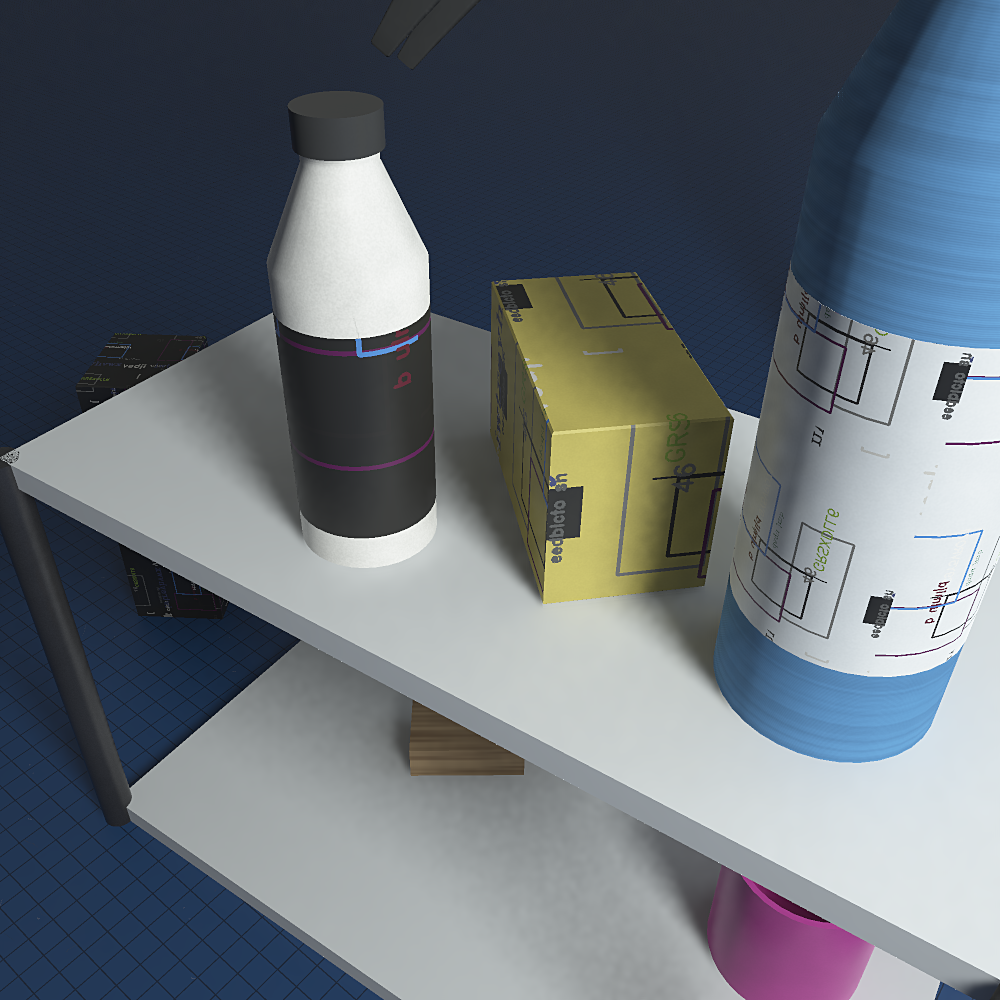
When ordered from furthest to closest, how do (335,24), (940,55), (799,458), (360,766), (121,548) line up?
(335,24) > (121,548) > (360,766) > (799,458) > (940,55)

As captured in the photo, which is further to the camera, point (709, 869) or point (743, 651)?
point (709, 869)

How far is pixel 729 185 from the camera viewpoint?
1.493 metres

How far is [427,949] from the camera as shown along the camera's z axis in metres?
0.534

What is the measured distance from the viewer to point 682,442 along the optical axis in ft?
1.146

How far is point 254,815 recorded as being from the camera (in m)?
0.599

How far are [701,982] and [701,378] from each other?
332 millimetres

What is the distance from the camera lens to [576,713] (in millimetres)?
342

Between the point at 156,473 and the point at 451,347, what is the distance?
0.173m

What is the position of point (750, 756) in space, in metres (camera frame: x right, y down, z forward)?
(0.081, 0.083, 0.328)

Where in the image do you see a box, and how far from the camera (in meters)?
[604, 436], 0.342 meters

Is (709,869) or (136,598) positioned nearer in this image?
(709,869)

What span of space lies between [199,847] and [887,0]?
2736 mm

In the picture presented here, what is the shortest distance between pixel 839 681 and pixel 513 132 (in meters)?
1.528

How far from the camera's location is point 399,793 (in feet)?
2.009

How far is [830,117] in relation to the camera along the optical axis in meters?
0.245

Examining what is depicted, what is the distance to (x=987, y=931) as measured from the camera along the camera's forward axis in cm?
28.1

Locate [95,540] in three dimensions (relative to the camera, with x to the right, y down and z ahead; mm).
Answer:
(-327, 33, 821)
